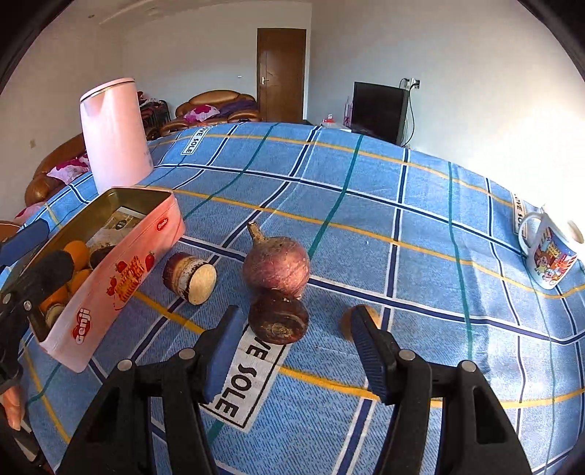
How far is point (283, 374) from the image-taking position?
12.6 cm

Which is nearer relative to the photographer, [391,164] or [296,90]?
[391,164]

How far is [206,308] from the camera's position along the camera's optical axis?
0.159 meters

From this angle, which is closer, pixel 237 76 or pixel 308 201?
pixel 308 201

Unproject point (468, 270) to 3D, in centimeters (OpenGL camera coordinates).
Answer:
(18.6, -2.0, -18.7)

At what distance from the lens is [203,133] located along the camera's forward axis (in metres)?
0.385

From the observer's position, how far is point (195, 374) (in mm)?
62

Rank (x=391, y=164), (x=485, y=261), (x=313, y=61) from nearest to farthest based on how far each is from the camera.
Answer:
(x=485, y=261), (x=391, y=164), (x=313, y=61)

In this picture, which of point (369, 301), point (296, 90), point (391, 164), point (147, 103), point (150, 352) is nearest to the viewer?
point (150, 352)

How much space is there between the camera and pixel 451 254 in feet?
0.680

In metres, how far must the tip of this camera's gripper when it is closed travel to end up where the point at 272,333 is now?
0.021

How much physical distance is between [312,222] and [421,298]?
0.446 ft

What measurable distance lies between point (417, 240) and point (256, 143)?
292 millimetres

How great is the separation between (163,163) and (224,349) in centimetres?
44.5

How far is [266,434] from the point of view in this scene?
9.6 cm

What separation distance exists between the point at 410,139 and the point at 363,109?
1.767 feet

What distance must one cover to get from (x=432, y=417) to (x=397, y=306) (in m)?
0.094

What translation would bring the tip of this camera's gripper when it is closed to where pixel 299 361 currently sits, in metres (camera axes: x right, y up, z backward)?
(0.002, -0.034, -0.004)

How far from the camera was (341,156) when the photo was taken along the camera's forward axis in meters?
0.311

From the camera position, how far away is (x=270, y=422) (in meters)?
0.103

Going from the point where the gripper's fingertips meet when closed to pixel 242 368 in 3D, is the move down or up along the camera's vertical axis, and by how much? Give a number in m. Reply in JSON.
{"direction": "down", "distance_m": 0.039}

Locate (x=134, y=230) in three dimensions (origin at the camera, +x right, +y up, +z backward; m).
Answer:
(-0.137, 0.018, -0.155)

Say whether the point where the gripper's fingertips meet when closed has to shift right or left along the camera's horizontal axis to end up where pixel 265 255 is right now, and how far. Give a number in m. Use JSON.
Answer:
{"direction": "left", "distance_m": 0.020}

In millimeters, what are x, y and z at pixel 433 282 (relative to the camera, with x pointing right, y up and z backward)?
(128, -29, -180)

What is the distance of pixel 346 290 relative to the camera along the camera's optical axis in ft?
0.580

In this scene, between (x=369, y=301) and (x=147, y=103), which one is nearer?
(x=369, y=301)

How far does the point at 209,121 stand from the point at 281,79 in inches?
70.67
